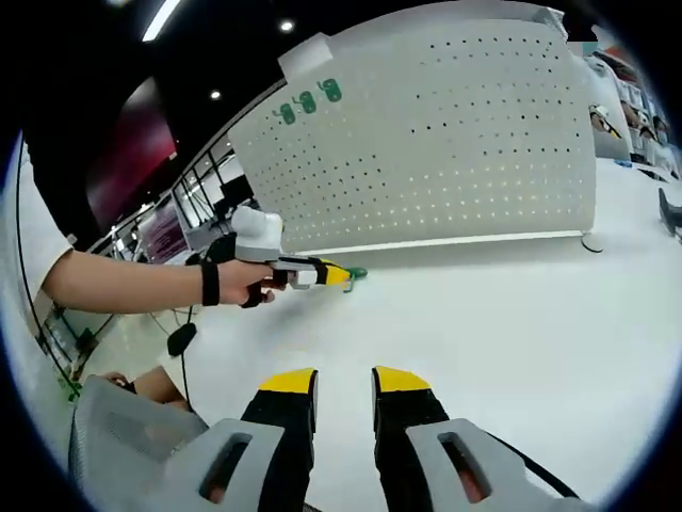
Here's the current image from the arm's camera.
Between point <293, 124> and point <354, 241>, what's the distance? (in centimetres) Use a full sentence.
A straight line from point <293, 124> to point <354, 241> would be 27.1 centimeters long.
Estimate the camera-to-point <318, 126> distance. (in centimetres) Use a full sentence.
In this image, the depth of point <318, 126> is roughly 34.6 centimeters.
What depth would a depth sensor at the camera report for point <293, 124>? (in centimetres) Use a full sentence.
From where the picture was taken, point <293, 124> is about 35.9 centimeters away.
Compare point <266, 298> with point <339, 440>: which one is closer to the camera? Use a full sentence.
Out of point <266, 298> and point <339, 440>, closest to the camera is point <339, 440>.
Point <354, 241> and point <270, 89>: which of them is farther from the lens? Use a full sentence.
As for point <354, 241> and point <270, 89>, the farther away is point <270, 89>.
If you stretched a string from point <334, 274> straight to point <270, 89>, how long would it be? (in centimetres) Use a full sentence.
As the crow flies, point <334, 274> to point <270, 89> is 402.1 centimeters.
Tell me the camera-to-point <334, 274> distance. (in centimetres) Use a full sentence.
Relative to the camera, point <334, 274> sits at a depth of 35.7 centimeters.
